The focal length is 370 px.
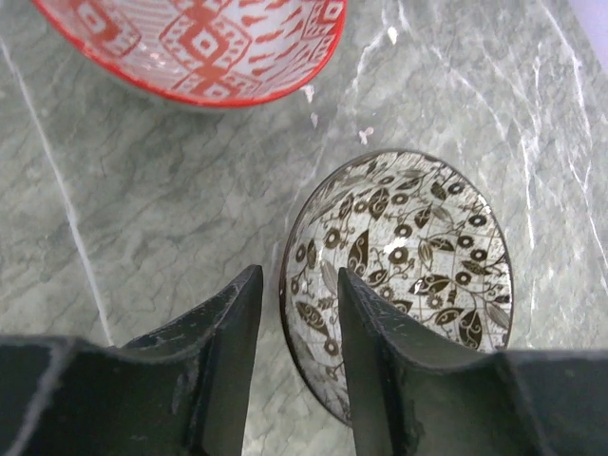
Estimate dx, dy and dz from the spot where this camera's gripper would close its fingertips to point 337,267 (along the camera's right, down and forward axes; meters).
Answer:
(0.017, 0.000, 0.043)

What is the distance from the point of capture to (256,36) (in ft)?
0.59

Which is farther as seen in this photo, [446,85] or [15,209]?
[446,85]

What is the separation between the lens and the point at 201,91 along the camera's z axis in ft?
0.54

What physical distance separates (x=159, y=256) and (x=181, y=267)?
1.1 centimetres

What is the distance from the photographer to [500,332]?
0.17 meters

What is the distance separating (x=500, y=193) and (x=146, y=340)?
0.26m

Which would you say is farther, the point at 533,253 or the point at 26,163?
the point at 533,253

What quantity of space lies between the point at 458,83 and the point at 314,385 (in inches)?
8.84

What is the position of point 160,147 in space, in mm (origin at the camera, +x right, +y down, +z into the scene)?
(-66, -38, 172)

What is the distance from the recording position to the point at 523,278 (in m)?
0.26

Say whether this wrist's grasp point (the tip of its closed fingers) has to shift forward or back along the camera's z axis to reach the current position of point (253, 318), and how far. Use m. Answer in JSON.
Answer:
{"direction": "back", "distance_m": 0.019}

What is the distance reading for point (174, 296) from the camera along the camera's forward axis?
0.552 feet

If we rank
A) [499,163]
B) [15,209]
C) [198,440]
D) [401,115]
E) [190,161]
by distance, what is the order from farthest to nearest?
[499,163]
[401,115]
[190,161]
[15,209]
[198,440]

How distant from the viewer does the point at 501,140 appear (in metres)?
0.27

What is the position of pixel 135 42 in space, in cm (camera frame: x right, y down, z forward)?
(-7.3, -8.2, 16.0)

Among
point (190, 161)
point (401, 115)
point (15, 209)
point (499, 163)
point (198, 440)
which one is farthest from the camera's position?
point (499, 163)

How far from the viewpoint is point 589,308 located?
0.29 m

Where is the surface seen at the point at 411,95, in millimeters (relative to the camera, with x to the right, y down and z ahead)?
(70, -86, 237)

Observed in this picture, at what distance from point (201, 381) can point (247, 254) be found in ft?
0.37

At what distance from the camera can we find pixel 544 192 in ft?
0.92

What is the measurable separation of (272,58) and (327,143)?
0.179 feet

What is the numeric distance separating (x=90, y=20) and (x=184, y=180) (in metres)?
0.07

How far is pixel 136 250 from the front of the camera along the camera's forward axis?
16.4 centimetres

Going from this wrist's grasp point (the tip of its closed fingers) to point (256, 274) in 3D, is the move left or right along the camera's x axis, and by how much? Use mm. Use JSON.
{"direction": "left", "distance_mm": 18}

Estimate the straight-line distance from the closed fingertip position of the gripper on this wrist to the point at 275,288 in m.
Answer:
0.04

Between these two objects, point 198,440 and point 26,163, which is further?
point 26,163
